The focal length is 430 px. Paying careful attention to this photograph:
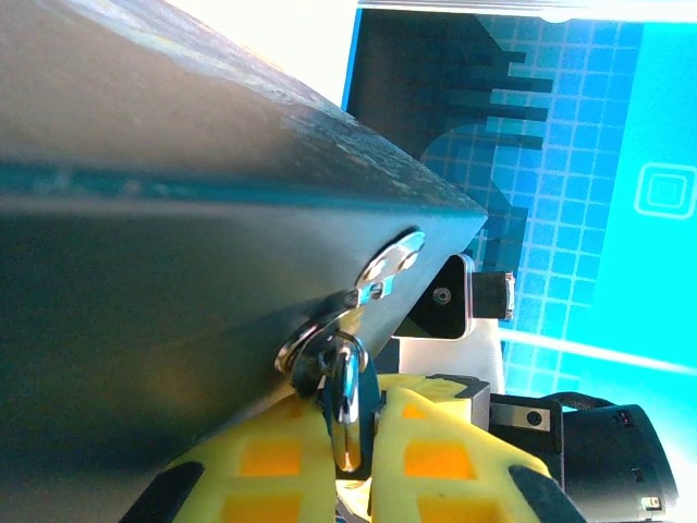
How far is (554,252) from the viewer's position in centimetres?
62.5

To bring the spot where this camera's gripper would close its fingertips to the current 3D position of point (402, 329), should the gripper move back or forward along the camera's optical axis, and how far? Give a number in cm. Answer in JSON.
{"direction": "forward", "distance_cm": 11.8}

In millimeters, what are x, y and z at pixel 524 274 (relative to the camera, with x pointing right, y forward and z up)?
(264, 635, -20)

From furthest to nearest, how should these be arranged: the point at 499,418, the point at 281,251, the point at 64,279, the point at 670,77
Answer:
the point at 670,77 > the point at 499,418 > the point at 281,251 > the point at 64,279

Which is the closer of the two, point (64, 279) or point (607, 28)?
point (64, 279)

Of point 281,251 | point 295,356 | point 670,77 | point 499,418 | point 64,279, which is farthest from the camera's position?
point 670,77

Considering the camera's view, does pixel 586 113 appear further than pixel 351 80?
No

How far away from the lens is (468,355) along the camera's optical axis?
0.693 feet

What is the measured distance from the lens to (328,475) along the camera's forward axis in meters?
0.061

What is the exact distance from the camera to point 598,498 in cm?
20.7

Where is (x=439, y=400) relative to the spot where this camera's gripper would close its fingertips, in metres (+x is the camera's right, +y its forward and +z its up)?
(0.027, 0.040, -0.010)

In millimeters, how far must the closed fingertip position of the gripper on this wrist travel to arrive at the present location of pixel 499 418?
118

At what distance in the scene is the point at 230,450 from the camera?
0.218 ft

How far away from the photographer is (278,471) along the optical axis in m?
0.062

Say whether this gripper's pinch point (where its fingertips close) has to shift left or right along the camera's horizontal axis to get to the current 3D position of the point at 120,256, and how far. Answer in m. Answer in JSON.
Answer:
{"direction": "left", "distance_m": 0.025}

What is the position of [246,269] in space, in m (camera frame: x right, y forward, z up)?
(-0.015, 0.061, -0.001)

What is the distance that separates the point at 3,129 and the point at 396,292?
103 millimetres

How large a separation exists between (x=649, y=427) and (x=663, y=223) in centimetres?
49.5

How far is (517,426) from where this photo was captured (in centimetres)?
18.2

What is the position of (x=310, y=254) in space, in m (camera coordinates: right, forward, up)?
(-0.006, 0.073, 0.001)

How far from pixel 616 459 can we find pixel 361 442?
0.638 ft

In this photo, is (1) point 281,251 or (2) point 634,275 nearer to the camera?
(1) point 281,251

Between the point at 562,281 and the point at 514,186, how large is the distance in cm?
15.7

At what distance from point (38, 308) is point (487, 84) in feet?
2.328

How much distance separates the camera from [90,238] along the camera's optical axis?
1.58 inches

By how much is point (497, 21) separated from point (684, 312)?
50.2cm

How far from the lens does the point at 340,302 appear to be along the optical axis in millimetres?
94
